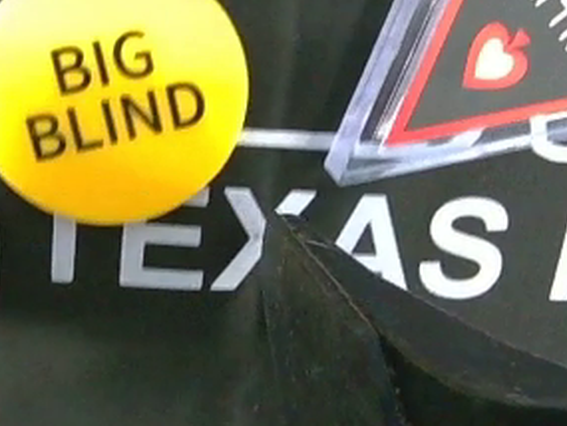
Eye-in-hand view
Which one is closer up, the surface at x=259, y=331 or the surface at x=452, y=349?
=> The surface at x=452, y=349.
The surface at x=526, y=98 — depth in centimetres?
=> 14.9 cm.
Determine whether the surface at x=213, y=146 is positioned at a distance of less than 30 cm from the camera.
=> Yes.
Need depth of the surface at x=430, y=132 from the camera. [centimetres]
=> 14.8 cm.
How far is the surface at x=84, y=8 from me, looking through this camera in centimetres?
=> 12.9 cm.
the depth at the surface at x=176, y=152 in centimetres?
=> 14.2 cm.
